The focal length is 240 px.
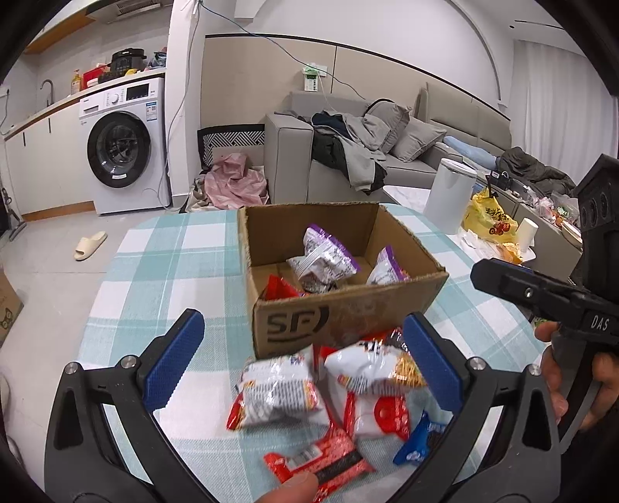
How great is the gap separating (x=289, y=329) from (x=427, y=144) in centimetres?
208.6

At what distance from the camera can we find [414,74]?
187.7 cm

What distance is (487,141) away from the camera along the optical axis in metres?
2.414

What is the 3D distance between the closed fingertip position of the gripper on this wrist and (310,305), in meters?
0.086

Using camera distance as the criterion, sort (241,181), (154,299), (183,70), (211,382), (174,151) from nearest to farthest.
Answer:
(211,382), (154,299), (183,70), (174,151), (241,181)

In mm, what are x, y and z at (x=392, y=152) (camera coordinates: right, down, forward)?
(775, -771, 1848)

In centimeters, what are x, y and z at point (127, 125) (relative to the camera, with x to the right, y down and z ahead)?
(-120.5, -80.0, 115.6)

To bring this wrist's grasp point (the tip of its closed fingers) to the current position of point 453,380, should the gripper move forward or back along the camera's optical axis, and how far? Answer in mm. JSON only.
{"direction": "back", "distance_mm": 72}

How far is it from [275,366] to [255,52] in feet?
7.322

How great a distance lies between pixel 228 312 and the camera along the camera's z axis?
33.3 centimetres

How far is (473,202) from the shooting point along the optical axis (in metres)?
0.878

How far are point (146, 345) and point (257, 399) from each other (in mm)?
189

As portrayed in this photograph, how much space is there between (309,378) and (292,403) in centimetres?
3.1

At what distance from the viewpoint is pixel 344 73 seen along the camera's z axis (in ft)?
5.902

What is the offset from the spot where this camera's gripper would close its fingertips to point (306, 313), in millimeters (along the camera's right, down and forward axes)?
(3, 34, 91)

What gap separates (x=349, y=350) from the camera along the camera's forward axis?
215mm

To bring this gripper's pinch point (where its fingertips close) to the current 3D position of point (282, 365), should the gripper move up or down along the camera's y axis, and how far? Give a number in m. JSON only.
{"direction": "down", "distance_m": 0.087}

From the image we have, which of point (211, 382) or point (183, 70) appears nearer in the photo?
point (211, 382)

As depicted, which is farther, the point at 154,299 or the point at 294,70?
the point at 294,70

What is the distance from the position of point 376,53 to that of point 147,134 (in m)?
2.165

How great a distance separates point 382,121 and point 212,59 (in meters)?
1.539

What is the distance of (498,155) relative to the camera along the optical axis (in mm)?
2555

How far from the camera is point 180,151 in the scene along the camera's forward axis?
1.474 metres

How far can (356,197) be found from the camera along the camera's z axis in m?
1.664

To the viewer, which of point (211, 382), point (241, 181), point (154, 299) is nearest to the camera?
point (211, 382)

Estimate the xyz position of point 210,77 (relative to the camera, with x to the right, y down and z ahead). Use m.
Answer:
(-0.798, -1.414, 1.580)
